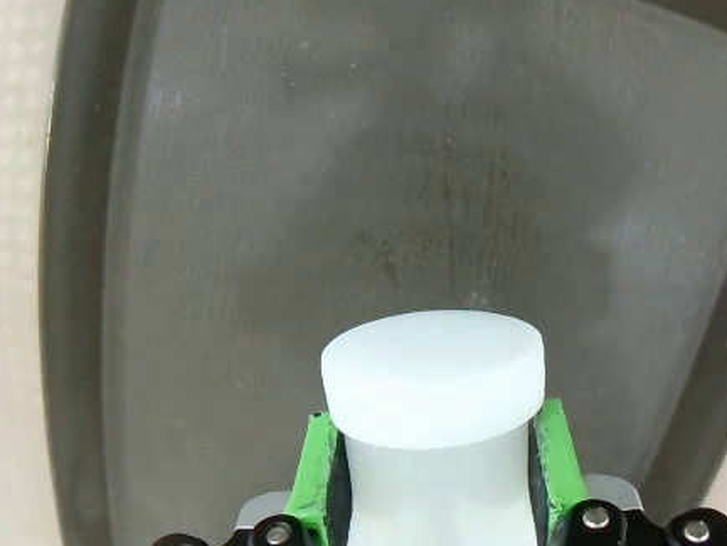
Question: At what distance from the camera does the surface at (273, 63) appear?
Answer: 21.1 centimetres.

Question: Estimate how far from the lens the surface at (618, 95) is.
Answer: 19.7 centimetres.

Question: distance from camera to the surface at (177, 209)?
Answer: 23.2 centimetres.

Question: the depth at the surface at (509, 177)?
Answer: 21.1 centimetres.

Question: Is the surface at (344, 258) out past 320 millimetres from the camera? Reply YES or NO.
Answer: NO.

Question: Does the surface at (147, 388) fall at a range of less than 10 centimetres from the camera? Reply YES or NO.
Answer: NO.

